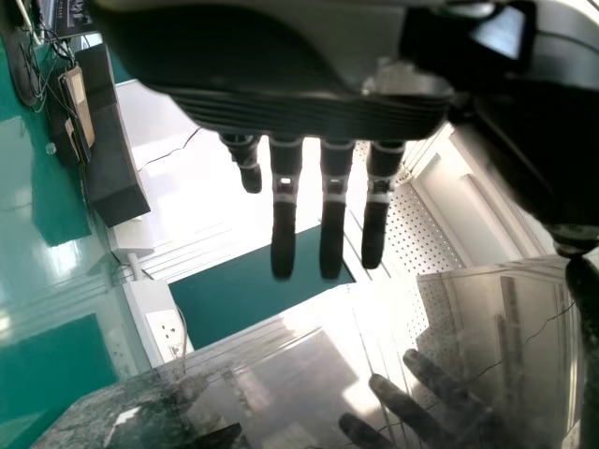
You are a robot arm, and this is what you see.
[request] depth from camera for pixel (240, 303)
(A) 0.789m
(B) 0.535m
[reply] (A) 0.789m
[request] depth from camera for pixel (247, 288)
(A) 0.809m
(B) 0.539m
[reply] (A) 0.809m
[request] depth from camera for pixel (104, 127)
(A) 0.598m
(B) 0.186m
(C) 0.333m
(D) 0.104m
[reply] (A) 0.598m
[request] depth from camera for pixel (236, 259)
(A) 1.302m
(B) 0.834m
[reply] (B) 0.834m
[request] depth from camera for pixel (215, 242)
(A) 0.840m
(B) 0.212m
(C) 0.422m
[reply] (A) 0.840m
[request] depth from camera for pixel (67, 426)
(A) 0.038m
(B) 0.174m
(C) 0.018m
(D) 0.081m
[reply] (B) 0.174m
